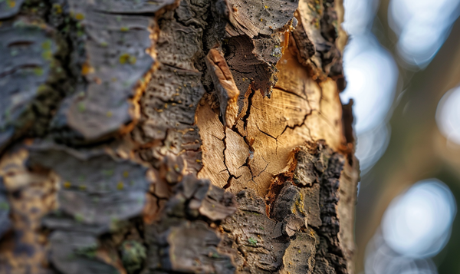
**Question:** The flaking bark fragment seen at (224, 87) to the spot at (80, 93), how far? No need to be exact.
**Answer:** 7 cm

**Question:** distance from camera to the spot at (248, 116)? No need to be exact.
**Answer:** 21 cm

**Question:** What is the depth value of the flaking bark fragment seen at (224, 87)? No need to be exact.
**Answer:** 18 cm

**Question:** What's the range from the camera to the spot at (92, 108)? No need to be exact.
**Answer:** 14 cm

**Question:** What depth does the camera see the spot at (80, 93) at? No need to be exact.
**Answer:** 15 cm

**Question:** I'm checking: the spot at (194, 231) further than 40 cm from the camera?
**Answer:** no

